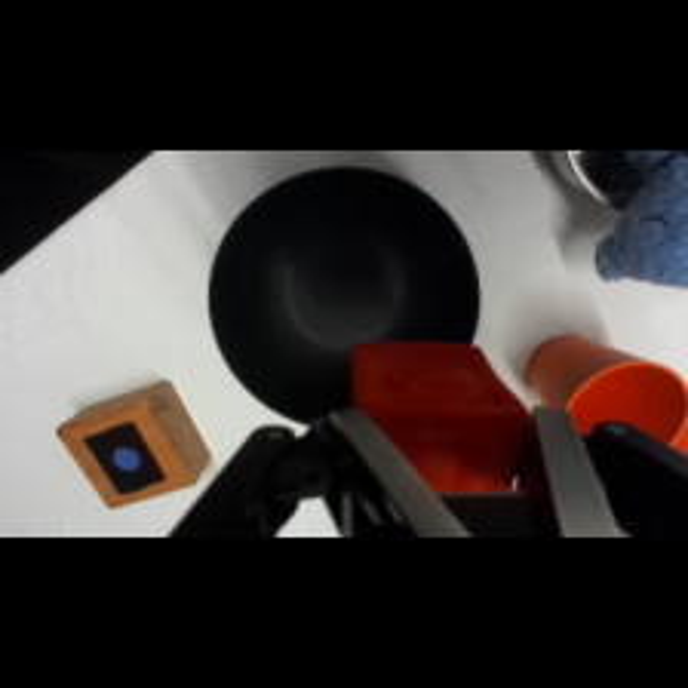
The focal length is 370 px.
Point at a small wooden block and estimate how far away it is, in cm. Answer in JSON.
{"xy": [133, 443], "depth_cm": 30.4}
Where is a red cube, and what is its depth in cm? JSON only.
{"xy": [434, 416], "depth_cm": 11.3}
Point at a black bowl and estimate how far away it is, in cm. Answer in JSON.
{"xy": [330, 284], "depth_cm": 29.3}
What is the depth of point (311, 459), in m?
0.10
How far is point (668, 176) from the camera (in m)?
0.19
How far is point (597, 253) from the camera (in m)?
0.23
